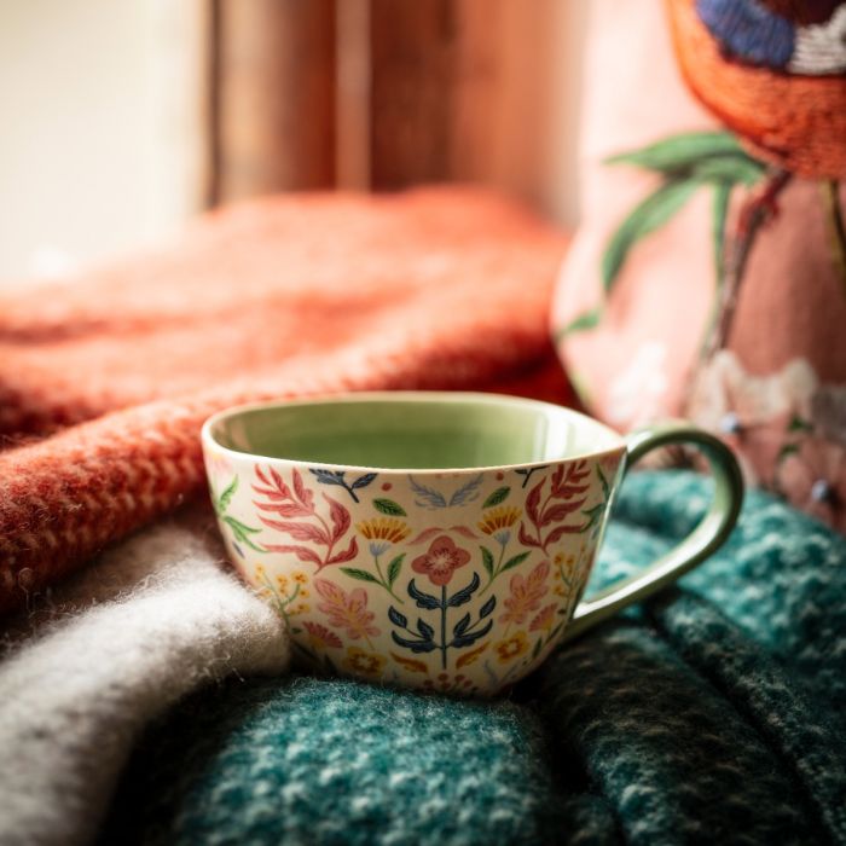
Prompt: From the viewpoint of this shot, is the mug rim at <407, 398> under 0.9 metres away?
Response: yes

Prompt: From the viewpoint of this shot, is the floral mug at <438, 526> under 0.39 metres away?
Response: yes

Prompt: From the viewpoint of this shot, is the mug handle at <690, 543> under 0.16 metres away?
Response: no

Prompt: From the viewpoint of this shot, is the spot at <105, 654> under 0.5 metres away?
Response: yes

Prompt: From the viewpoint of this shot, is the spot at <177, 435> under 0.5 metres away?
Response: yes

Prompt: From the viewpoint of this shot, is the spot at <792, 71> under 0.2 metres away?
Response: no

